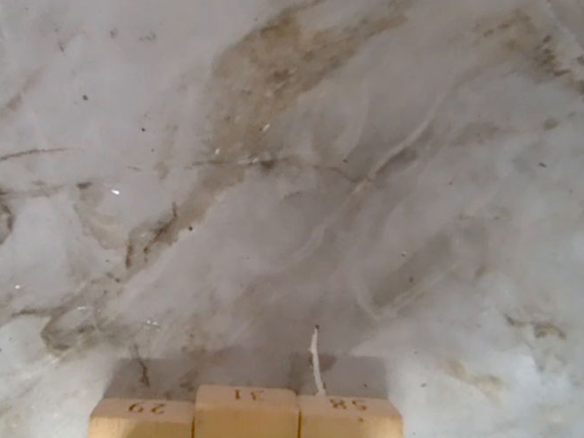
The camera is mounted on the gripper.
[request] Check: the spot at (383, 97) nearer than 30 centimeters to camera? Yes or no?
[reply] Yes.
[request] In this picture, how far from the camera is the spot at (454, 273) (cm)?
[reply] 15.8 centimeters.
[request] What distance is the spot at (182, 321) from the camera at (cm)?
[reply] 15.1 centimeters.
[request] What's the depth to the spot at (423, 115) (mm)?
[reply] 156 millimeters.
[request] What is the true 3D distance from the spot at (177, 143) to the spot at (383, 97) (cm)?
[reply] 5.4 centimeters.
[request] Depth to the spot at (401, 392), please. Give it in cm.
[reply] 15.7 centimeters.
